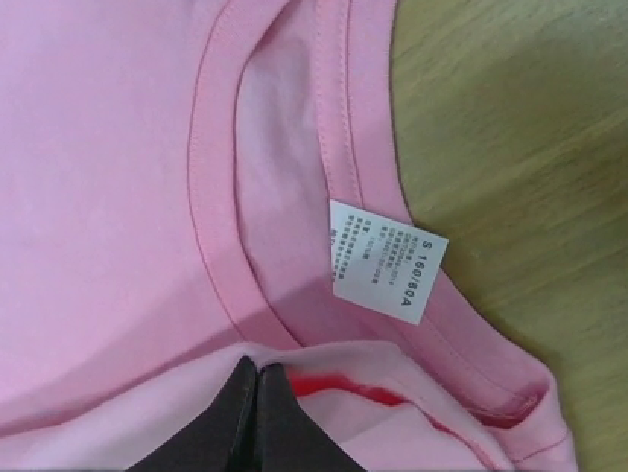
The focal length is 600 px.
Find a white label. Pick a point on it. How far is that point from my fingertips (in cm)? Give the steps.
Where the fingertips would meet: at (259, 370), depth ≈ 14.9 cm
White label: at (386, 261), depth ≈ 21.0 cm
Forward = object depth − fingertip depth = 21.0 − 14.9 = 6.1 cm
Right of the fingertips ≈ 4.2 cm
Down from the fingertips ≈ -3.0 cm
Distance = √(forward² + right² + down²) = √(6.1² + 4.2² + (-3.0)²) = 8.0 cm
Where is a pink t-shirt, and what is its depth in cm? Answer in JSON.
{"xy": [78, 139], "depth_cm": 24.1}
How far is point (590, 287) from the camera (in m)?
0.188
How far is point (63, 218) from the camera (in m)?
0.257
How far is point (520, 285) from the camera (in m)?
0.196
